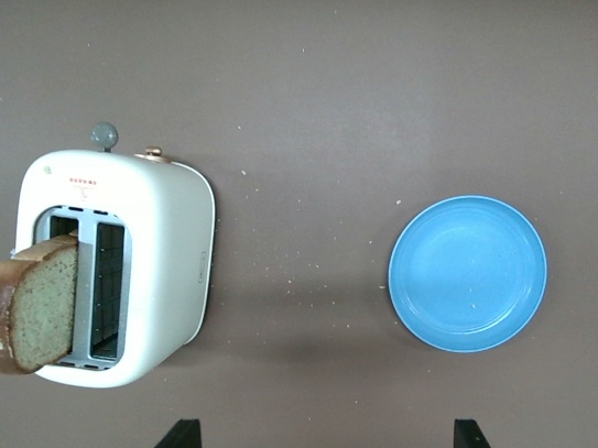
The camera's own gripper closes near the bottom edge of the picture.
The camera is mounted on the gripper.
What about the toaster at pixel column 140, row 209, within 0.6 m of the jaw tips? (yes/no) Yes.
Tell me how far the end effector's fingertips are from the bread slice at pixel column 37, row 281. 30.7 cm.
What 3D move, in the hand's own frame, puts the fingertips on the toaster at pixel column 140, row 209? Left by 18.2 cm / up by 9.4 cm / forward by 22.3 cm.
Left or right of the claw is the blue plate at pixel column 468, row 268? Right.
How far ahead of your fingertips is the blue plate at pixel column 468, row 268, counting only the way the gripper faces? 38.6 cm.
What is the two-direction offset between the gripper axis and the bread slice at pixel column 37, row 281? Left by 24.6 cm / up by 3.5 cm.
